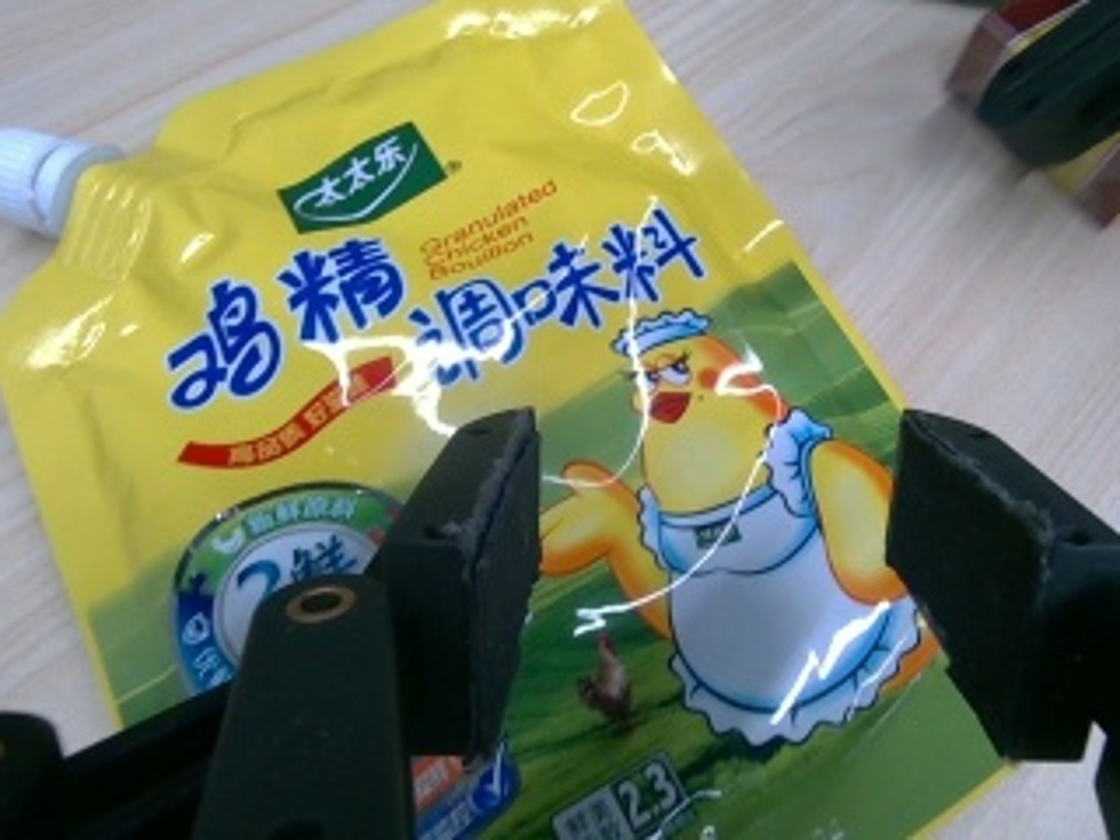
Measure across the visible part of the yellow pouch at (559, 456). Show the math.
True span ≈ 15.3 cm
Opposite edges: (82, 620), (867, 352)
Apparent span = √((867 − 82)² + (620 − 352)²) = 829 px
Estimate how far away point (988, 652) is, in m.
0.076
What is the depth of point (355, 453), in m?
0.138
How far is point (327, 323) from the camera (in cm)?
14.7
